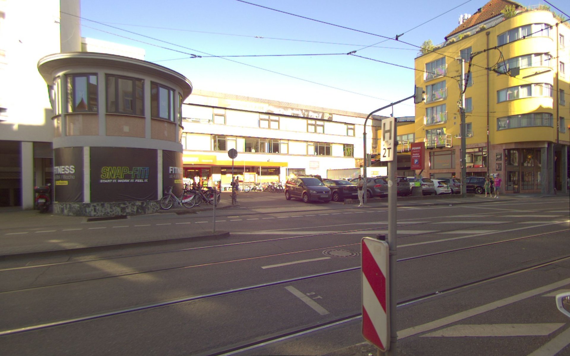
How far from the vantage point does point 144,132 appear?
13.5 meters

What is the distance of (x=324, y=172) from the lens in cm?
4112

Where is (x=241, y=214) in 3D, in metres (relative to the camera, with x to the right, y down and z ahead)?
(-1.93, 1.42, 12.43)

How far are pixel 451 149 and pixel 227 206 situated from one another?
30.1m

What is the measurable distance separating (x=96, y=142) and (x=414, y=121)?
36.5 m

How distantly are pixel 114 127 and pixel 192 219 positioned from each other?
231 inches

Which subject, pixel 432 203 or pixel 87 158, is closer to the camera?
pixel 87 158

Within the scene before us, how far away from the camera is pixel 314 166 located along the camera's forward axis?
4011 cm

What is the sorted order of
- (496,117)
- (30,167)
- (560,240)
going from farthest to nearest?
1. (496,117)
2. (30,167)
3. (560,240)

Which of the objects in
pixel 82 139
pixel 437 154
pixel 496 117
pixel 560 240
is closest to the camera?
pixel 560 240

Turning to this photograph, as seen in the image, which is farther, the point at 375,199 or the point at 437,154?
the point at 437,154

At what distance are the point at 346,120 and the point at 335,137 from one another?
3.76 m

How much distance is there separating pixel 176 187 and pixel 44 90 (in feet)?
27.9

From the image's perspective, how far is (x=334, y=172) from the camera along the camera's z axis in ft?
130

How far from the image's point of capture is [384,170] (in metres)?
2.09

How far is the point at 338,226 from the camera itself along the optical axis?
9284 millimetres

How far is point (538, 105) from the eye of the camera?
27941 millimetres

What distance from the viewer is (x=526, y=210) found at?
42.2ft

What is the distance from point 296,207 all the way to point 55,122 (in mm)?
11663

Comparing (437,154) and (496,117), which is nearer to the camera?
(496,117)

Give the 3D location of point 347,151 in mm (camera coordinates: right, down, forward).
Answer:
(9237, -4243, 44468)

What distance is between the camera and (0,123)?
1452 centimetres

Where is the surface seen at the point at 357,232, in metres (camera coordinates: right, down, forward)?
(1.99, 1.42, 8.25)
